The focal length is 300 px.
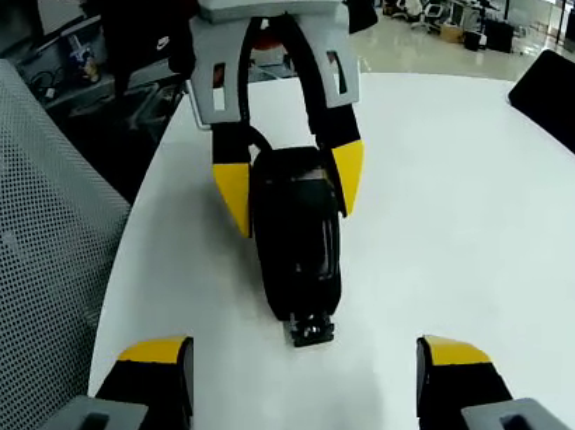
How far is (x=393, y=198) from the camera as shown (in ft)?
0.818

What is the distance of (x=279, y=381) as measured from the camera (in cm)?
15.2

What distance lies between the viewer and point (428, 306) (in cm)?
17.6

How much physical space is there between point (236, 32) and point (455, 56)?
12.933ft

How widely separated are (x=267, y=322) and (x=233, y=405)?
5.8cm

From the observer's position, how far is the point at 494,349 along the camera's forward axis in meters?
0.145

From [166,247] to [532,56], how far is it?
5.807m

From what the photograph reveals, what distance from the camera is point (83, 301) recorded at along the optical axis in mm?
202

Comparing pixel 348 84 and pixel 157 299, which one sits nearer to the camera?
pixel 348 84

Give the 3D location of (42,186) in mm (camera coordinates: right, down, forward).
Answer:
(-206, -20, 187)

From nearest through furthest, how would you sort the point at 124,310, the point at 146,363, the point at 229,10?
the point at 146,363
the point at 229,10
the point at 124,310

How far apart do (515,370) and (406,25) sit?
5297 mm

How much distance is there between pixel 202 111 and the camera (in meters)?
0.148

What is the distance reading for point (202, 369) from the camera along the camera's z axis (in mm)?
159

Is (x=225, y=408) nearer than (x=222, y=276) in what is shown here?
Yes

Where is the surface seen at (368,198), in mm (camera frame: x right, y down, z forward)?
(70, -14, 252)

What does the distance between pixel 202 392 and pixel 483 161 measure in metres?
0.341

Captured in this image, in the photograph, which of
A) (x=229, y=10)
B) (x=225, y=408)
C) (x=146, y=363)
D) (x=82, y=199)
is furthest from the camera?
(x=82, y=199)

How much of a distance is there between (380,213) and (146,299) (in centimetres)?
19.5

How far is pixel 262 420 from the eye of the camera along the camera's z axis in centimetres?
13.6

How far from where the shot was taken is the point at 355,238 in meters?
0.222

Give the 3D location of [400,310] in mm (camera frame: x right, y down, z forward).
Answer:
(73, 63, 177)

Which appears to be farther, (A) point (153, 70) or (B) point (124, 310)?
(A) point (153, 70)
